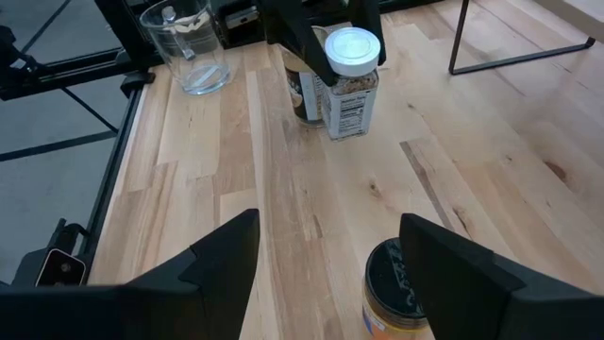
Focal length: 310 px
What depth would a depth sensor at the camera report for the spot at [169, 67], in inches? 18.7 inches
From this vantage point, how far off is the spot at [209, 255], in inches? 2.8 inches
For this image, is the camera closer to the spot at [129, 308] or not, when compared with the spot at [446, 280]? yes
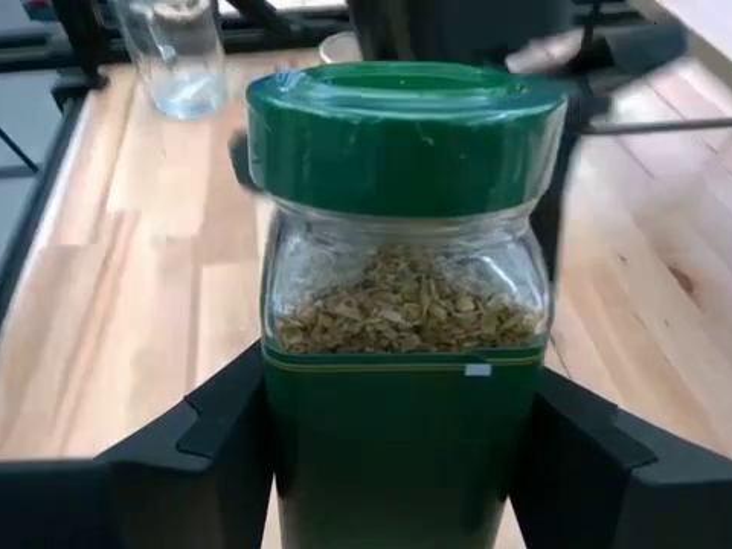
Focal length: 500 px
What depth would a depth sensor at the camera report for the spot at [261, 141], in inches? 2.4 inches
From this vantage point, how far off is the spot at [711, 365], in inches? 13.2 inches
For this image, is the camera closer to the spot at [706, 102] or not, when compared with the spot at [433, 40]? no
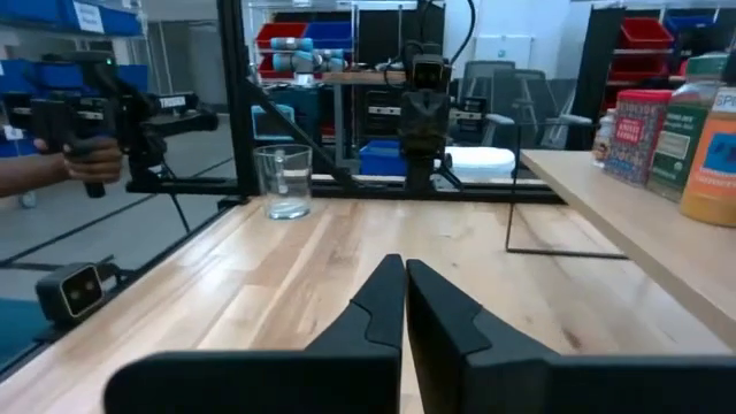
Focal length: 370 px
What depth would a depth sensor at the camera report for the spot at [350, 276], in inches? 18.9 inches
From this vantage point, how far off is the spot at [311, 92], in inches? 103.2 inches
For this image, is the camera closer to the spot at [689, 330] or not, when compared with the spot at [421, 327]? no
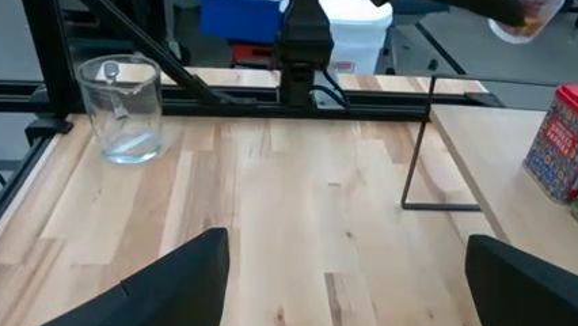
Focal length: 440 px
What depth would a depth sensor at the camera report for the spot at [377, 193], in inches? 23.4 inches
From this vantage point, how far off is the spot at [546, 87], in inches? 109.5 inches
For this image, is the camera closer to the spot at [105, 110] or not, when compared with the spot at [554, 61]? yes
